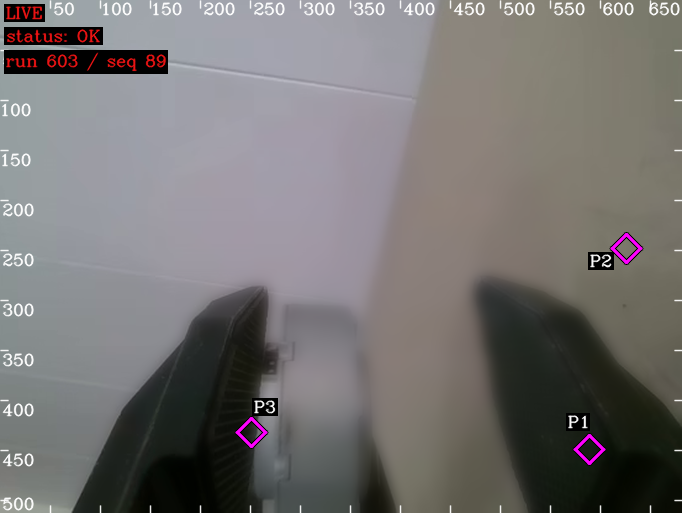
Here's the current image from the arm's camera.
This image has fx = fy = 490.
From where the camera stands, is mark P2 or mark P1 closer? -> Mark P1
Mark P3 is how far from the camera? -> Approximately 0.081 meters
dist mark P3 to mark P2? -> Approximately 0.084 meters
